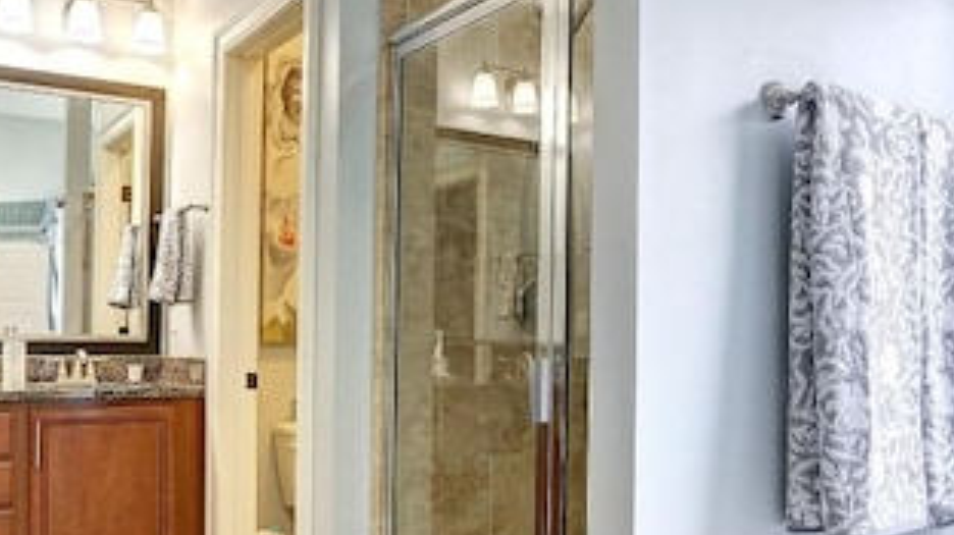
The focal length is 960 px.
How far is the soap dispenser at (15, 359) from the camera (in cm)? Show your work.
Opposite edges: (14, 328), (14, 391)
Physical span ~ 22.6 cm
Span in pixels = 391 - 328 = 63 px
Distance from the camera = focal length * physical span / span in pixels = 960 * 22.6 / 63 = 344.4 cm
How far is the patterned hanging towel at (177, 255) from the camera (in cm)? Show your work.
Opposite edges: (183, 206), (171, 304)
Physical span ~ 36.0 cm
Span in pixels = sqrt((183 - 171)**2 + (304 - 206)**2) = 99 px
Distance from the camera = focal length * physical span / span in pixels = 960 * 36.0 / 99 = 349.1 cm
